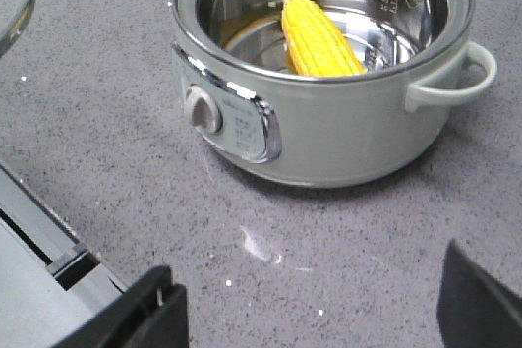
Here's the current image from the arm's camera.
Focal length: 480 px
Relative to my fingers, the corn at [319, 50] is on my right.
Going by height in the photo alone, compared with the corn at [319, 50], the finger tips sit lower.
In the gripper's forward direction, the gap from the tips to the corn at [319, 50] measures 311 millimeters.
